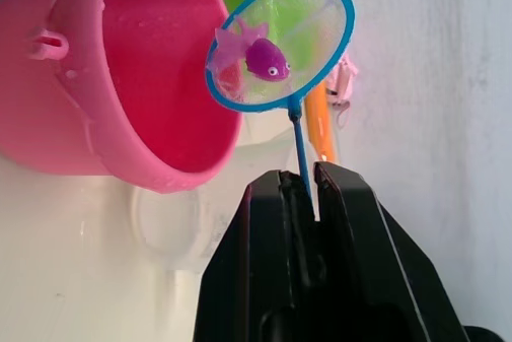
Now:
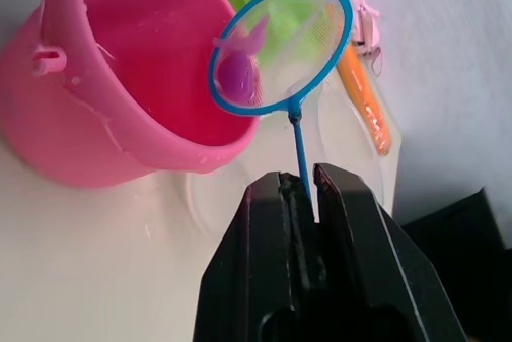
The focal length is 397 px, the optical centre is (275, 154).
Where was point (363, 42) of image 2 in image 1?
[336, 93]
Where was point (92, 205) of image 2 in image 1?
[35, 191]
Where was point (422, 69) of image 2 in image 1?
[380, 134]
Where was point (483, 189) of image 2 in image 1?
hidden
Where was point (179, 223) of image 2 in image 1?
[118, 229]
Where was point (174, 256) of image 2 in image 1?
[103, 262]
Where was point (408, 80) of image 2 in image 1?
[365, 140]
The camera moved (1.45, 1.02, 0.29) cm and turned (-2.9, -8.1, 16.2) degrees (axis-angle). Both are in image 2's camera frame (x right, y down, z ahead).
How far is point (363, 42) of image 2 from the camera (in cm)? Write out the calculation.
Same point in image 1: (336, 93)
Lens distortion: small
With the camera's turn undone = (336, 93) rotated by (2.9, 8.1, -16.2) degrees = (372, 47)
Disparity in x = 372 - 363 = 9 px, too small to triangulate
Estimated depth ≈ 74.7 cm
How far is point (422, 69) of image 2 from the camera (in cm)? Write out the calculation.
Same point in image 1: (380, 134)
Lens distortion: small
With the camera's turn undone = (380, 134) rotated by (2.9, 8.1, -16.2) degrees = (429, 74)
Disparity in x = 429 - 422 = 7 px, too small to triangulate
Estimated depth ≈ 80.2 cm
